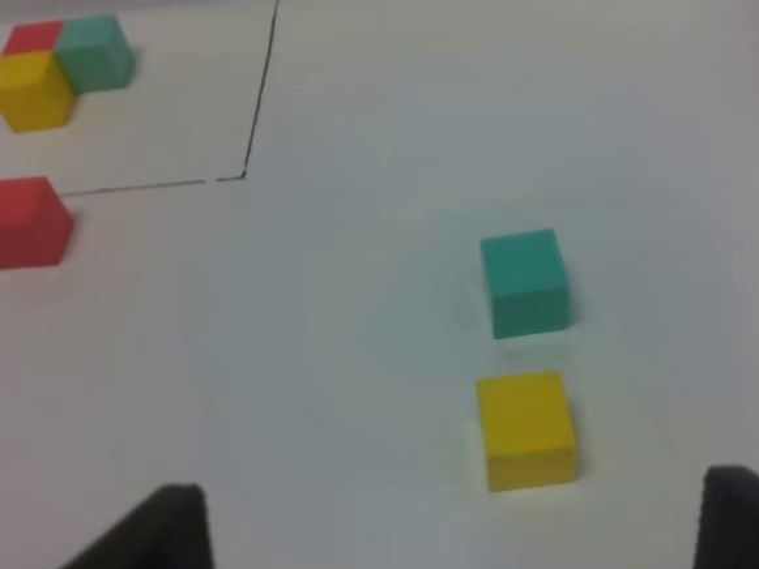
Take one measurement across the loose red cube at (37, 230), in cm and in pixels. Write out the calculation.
Actual size ~ 5.0 cm
Endpoints: (37, 178), (37, 266)
Apparent size = 266 - 178 = 88 px
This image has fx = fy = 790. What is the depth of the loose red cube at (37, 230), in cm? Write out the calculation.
Depth = focal length * actual size / apparent size = 790 * 5.0 / 88 = 44.9 cm
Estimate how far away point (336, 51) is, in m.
0.564
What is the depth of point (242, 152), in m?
0.506
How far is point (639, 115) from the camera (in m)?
0.495
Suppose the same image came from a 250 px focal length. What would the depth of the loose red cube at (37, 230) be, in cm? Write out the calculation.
Depth = focal length * actual size / apparent size = 250 * 5.0 / 88 = 14.2 cm
